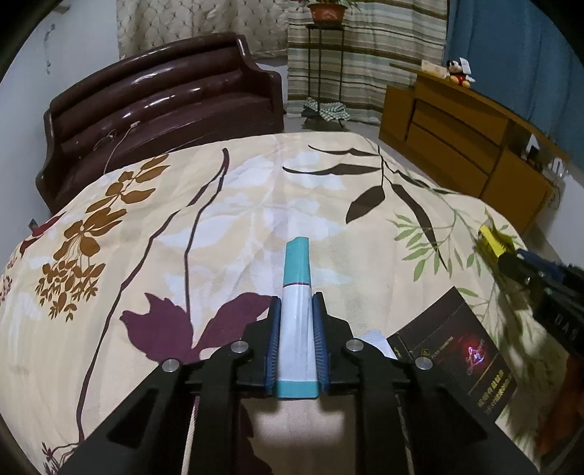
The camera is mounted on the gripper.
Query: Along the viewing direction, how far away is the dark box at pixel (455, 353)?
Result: 0.083 m
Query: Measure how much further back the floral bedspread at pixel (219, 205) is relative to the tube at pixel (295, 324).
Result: 0.093 m
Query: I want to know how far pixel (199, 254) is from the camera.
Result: 0.154 m
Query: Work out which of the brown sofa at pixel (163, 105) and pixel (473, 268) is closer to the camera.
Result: pixel (473, 268)
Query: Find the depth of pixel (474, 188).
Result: 0.961 m
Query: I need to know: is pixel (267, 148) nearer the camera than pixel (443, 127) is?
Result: yes
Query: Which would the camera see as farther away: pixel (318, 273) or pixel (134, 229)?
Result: pixel (134, 229)
